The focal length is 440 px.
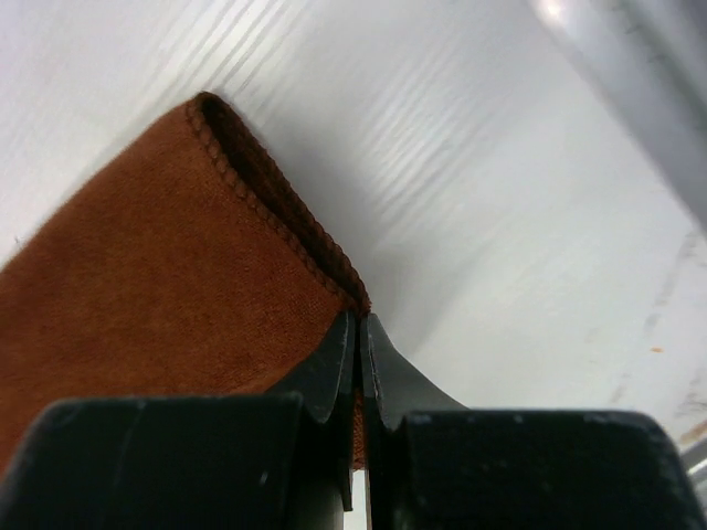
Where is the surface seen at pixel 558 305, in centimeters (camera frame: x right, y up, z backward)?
(8.9, -1.5, -19.7)

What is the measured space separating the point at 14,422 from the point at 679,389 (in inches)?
12.62

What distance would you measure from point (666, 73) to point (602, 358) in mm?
129

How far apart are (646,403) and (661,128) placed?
0.479 ft

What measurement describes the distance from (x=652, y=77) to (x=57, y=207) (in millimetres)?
222

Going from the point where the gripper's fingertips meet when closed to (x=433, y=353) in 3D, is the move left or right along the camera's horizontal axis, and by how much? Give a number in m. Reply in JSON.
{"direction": "right", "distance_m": 0.034}

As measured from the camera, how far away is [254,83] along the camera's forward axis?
14.5cm

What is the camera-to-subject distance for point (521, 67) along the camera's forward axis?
0.15 metres

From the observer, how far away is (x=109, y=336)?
16.8cm

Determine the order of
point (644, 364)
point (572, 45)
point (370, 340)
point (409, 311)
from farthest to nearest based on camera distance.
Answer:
point (644, 364), point (409, 311), point (572, 45), point (370, 340)

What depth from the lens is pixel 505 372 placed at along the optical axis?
0.21 m

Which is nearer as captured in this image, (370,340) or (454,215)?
(370,340)

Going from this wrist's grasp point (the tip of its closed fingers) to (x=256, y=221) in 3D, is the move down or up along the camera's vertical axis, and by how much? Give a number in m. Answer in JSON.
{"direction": "up", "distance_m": 0.035}

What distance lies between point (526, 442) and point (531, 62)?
0.504 ft

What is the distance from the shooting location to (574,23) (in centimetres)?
14.7

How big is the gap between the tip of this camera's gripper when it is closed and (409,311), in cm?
4.7

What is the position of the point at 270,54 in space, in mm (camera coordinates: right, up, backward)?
(-30, 71, -142)

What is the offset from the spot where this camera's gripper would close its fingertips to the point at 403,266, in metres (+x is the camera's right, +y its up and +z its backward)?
(0.019, 0.020, -0.031)

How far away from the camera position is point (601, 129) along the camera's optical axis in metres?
0.16

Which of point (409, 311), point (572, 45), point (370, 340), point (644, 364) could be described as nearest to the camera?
point (370, 340)

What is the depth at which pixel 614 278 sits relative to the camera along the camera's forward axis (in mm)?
193

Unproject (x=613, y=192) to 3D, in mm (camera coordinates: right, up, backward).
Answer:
(102, 32, -175)

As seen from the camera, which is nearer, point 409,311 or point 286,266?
point 286,266

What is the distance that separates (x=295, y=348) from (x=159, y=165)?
0.08m

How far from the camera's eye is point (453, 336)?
0.20 metres

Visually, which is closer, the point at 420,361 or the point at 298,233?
the point at 298,233

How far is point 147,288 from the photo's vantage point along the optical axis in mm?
161
